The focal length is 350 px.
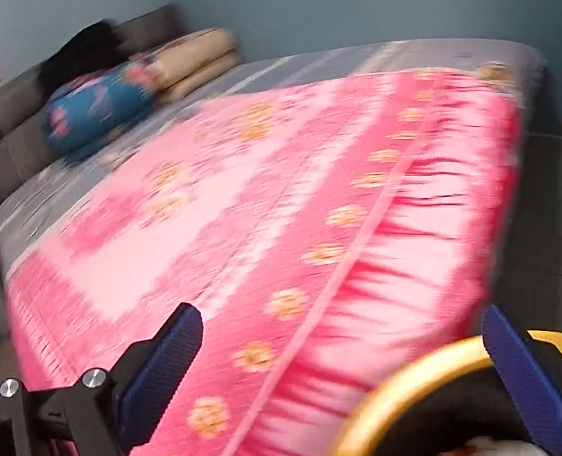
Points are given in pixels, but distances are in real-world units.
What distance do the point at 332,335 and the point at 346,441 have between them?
155mm

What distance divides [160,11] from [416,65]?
2092mm

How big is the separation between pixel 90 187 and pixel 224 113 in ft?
1.889

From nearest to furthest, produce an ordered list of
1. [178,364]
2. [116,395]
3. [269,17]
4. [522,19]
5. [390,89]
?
1. [116,395]
2. [178,364]
3. [390,89]
4. [522,19]
5. [269,17]

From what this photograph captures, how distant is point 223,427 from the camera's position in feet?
1.050

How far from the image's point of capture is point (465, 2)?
1.115 meters

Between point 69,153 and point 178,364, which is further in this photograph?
point 69,153

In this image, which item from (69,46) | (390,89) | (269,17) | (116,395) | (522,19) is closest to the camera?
(116,395)

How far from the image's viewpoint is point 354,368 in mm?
324

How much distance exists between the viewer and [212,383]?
1.217ft

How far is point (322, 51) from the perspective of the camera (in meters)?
1.727

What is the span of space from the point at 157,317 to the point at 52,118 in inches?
57.00

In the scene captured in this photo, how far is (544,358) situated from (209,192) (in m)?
0.729

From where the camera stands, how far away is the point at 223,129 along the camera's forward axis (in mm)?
1053

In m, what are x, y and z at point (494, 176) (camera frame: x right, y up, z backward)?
(0.341, 0.081, -0.479)

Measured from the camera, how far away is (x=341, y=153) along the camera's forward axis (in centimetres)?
67.5

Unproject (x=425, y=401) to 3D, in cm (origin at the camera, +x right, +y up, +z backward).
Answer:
(10.4, -13.7, -22.7)

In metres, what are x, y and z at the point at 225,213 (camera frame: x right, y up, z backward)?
(-0.106, 0.027, -0.658)

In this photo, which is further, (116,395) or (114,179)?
(114,179)

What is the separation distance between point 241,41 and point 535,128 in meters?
1.861

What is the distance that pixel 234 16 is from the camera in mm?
1965

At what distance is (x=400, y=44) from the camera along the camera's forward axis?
137.1cm

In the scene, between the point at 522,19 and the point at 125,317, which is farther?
the point at 522,19
